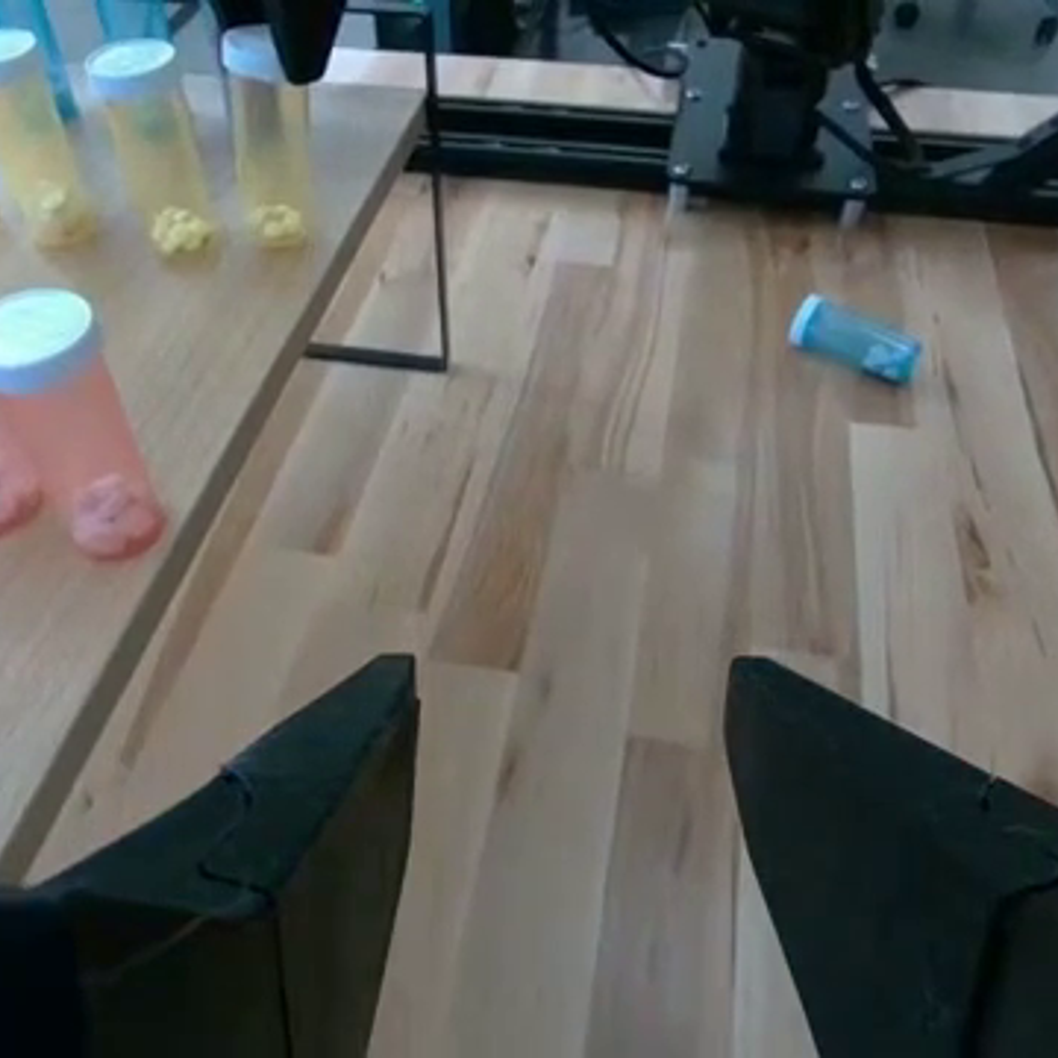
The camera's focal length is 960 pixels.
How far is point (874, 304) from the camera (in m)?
0.532
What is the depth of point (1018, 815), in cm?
6.9
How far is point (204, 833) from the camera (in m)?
0.064
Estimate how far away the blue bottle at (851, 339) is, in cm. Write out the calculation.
True size ≈ 6.6 cm
Edges: (795, 315), (916, 368)
Size in pixels = √((916 − 795)² + (368 − 315)²) = 132 px
Depth = focal length × true size / size in pixels = 960 × 6.6 / 132 = 48.0 cm
